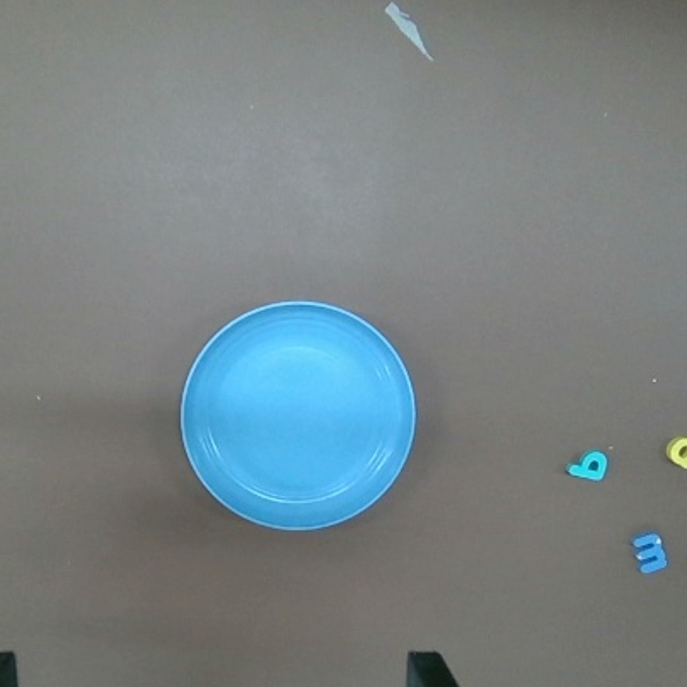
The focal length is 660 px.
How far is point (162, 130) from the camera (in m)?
0.531
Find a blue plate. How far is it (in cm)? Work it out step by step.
Location: (297, 396)
Opposite edges: (181, 415), (415, 415)
Size in pixels = 415 - 181 = 234 px
Real size ≈ 19.7 cm
Distance from the camera = focal length × real size / size in pixels = 660 × 19.7 / 234 = 55.6 cm
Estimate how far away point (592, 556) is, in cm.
60.6
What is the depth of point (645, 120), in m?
0.531
